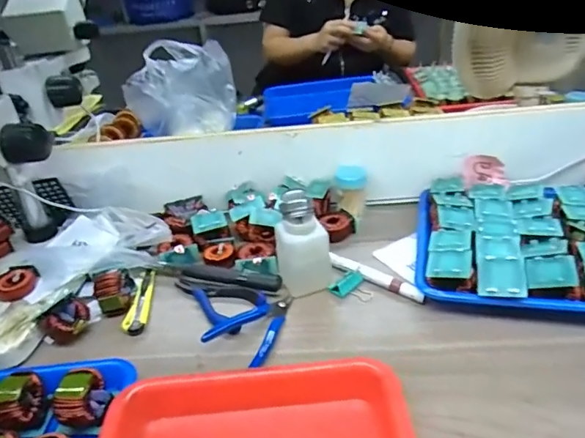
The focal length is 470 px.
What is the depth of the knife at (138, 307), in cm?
57.7
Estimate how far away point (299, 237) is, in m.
0.527
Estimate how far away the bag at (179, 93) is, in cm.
93.5
